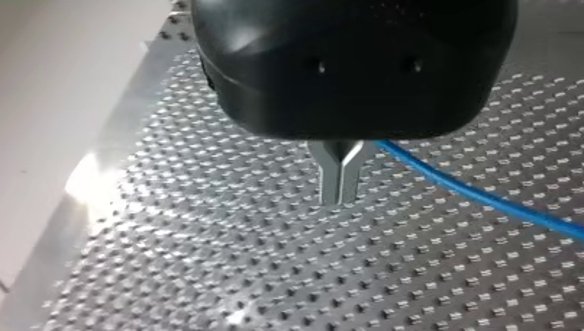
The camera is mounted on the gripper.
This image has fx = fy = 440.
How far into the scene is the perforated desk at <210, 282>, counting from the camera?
approximately 39.0 cm
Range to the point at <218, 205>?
approximately 43.5 cm
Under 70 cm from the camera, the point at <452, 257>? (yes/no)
yes
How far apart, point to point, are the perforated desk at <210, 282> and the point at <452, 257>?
approximately 21.0 cm
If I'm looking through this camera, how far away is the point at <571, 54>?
approximately 45.3 cm
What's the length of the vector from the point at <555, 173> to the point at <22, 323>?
approximately 50.0 cm
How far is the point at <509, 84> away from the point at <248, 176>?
approximately 28.1 cm
